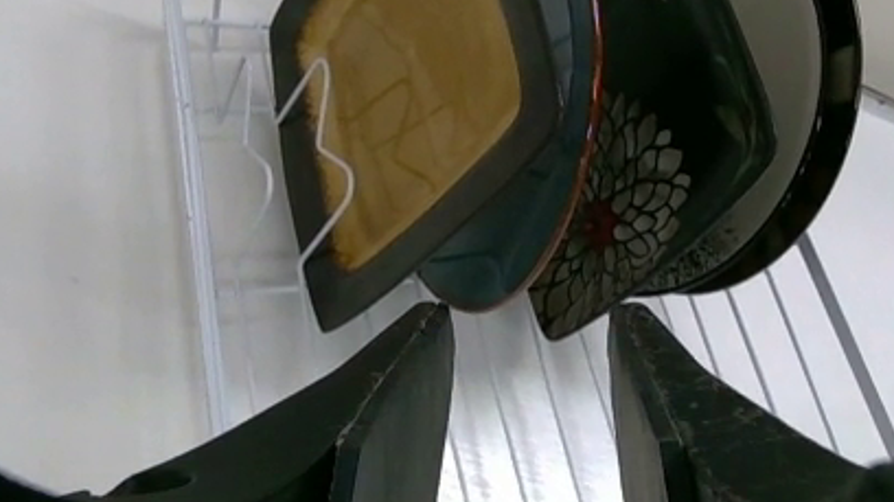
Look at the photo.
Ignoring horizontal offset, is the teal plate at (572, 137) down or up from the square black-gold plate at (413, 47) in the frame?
down

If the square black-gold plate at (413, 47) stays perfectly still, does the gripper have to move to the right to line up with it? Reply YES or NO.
NO

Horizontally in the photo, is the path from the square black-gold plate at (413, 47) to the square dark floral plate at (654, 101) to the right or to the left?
right

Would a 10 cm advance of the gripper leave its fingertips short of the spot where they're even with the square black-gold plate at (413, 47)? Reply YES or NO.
YES

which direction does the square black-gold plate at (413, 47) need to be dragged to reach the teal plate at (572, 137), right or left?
right

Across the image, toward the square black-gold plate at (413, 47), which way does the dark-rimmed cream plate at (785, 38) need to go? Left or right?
left

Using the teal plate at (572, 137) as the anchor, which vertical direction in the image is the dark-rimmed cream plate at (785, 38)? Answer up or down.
up

